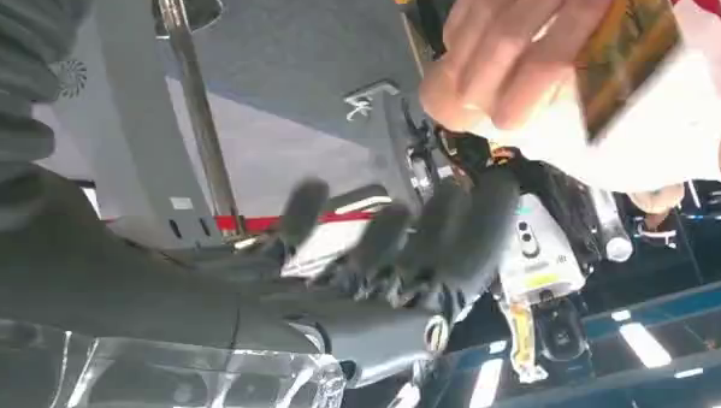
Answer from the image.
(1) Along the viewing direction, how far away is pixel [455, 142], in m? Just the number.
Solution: 2.02
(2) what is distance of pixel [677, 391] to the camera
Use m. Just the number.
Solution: 3.79
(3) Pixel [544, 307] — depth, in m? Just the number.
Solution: 1.92
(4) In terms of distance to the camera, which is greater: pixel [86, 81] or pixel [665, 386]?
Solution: pixel [665, 386]
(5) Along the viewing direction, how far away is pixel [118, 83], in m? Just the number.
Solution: 1.23
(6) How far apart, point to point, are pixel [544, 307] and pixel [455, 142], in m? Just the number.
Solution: 0.71
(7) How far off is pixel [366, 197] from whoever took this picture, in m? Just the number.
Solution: 7.83
